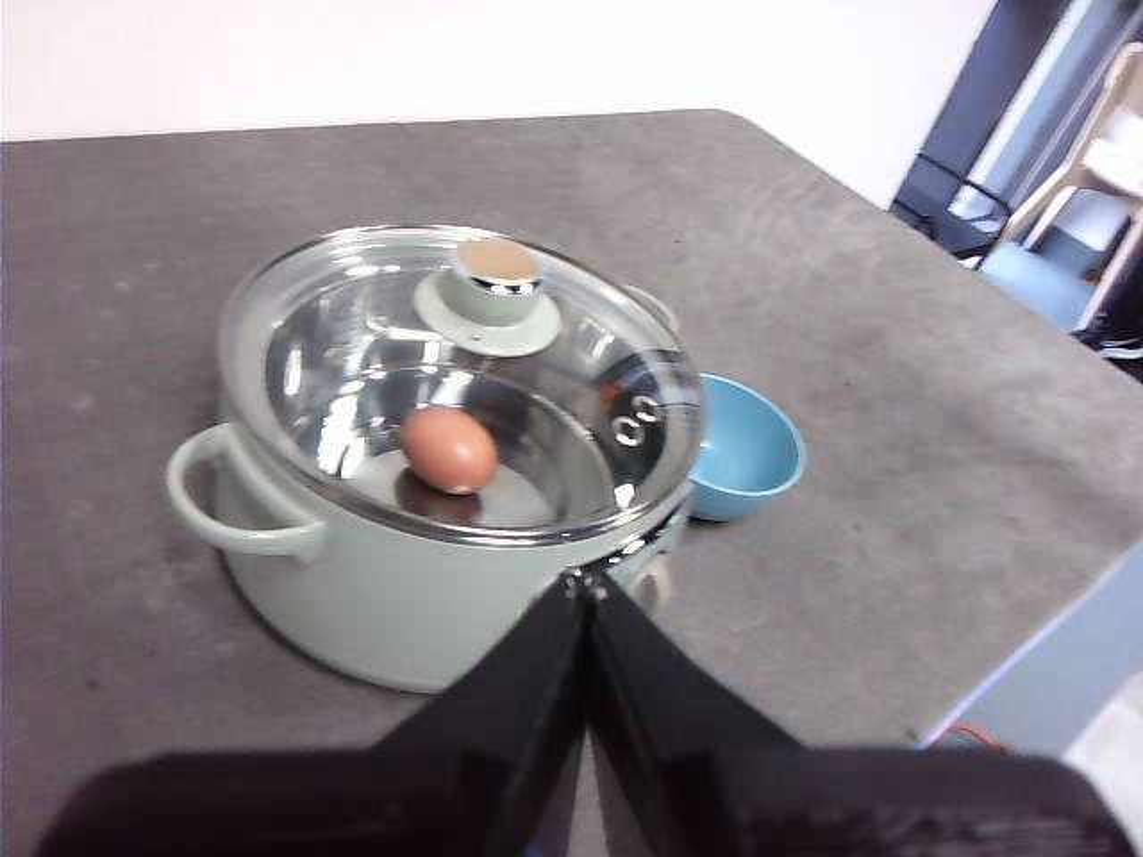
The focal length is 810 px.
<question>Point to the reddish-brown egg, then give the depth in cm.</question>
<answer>(447, 450), 42.8 cm</answer>
